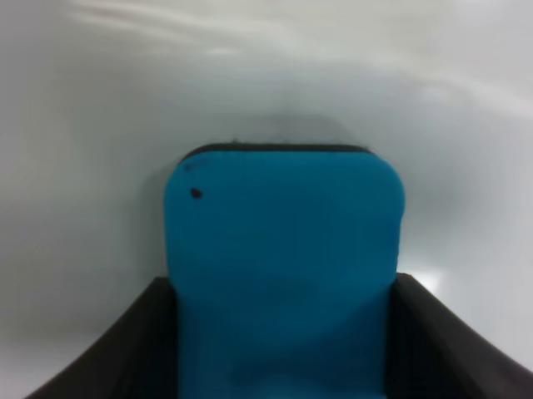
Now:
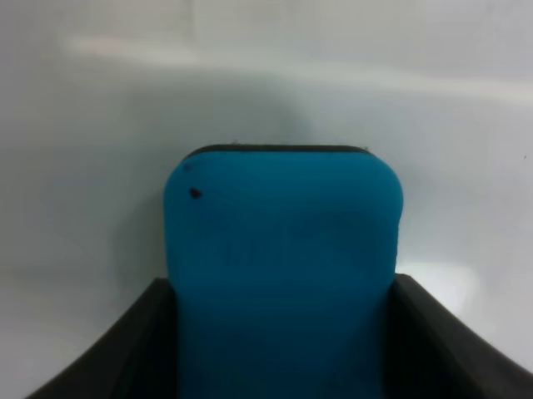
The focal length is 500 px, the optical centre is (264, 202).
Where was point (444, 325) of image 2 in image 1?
on the gripper
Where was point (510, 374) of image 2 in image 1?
on the gripper
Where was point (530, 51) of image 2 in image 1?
out of view
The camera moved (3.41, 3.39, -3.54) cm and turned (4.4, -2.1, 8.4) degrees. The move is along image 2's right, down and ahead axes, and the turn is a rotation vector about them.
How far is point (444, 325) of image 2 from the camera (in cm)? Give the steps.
In image 1: it moves with the camera, so can't triangulate
Depth by eye ≈ 11.2 cm
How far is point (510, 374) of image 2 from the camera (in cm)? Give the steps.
In image 1: it moves with the camera, so can't triangulate
Depth by eye ≈ 9.7 cm
